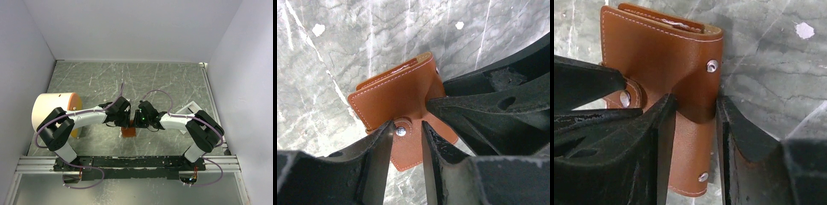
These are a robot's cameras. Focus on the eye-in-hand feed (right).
the card holder seen at column 652, row 53 left or right of hand = left
